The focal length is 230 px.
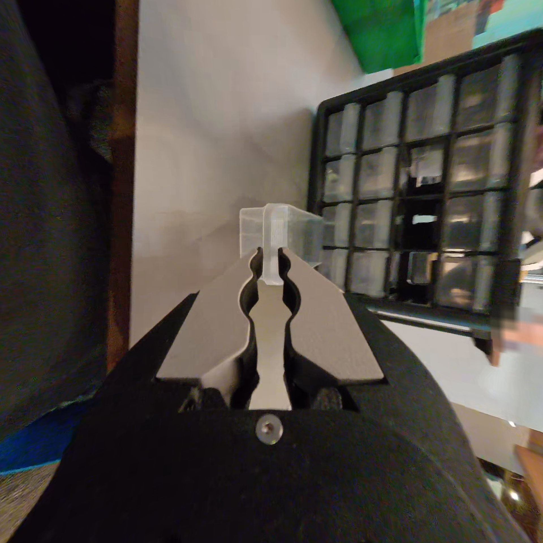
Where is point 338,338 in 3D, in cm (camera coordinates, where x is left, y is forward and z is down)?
(-2.2, 7.5, 2.2)

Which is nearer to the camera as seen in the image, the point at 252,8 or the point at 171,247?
the point at 171,247

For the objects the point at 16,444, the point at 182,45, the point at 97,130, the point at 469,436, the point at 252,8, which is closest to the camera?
the point at 97,130

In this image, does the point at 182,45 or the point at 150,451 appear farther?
the point at 182,45

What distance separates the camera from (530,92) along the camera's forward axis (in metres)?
0.20

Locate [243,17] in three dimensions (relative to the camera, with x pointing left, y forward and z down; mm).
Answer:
(24, 194, -217)

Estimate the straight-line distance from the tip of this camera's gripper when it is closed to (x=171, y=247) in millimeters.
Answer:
70

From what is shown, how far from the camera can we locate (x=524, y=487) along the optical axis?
4012 millimetres

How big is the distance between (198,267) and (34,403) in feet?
0.42

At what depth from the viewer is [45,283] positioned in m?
0.11

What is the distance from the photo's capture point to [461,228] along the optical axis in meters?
0.23

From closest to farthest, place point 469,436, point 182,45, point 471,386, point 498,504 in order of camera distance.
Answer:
point 498,504 → point 182,45 → point 471,386 → point 469,436

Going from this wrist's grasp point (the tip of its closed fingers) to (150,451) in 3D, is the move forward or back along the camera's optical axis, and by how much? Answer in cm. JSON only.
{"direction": "back", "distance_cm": 10.7}

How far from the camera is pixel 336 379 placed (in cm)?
6.3

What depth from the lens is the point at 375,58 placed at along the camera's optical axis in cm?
42.9

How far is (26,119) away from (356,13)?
1.515 ft

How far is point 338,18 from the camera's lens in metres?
0.35

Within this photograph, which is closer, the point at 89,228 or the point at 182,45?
the point at 89,228

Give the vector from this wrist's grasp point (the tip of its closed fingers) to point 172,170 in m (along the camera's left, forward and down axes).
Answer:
(0.068, 0.002, -0.054)

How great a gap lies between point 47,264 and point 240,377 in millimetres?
114

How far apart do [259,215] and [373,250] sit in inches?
7.07

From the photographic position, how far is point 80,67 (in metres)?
0.12

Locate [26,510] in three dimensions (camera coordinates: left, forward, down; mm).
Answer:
(698, 650, 683)

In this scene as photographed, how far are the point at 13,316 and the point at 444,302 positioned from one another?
33.0 cm

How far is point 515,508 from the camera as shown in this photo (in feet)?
13.62

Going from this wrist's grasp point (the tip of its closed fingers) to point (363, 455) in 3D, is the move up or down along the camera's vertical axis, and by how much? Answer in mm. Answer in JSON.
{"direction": "down", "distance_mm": 52}

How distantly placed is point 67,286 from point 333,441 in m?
0.15
